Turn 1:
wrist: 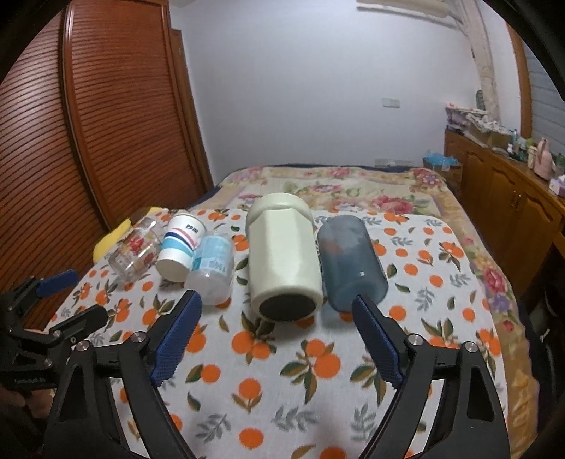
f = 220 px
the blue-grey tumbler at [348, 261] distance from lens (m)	0.20
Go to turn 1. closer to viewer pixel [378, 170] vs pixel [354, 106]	pixel [378, 170]
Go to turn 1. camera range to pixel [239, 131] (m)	2.06
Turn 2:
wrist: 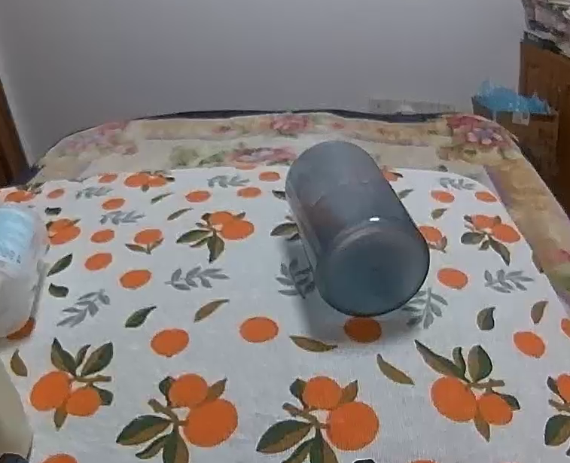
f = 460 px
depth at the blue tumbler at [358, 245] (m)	0.22
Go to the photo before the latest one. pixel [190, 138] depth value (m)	1.18
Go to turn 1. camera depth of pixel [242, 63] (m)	1.60
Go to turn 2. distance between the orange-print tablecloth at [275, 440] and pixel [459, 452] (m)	0.08
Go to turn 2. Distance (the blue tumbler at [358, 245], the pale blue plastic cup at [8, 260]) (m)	0.19
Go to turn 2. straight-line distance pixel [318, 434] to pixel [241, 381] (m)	0.05
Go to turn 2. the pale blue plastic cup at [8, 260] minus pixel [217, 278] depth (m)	-0.05
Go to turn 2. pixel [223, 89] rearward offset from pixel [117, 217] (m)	1.77
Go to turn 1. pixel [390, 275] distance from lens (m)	0.25
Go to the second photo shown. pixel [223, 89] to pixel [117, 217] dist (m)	1.90
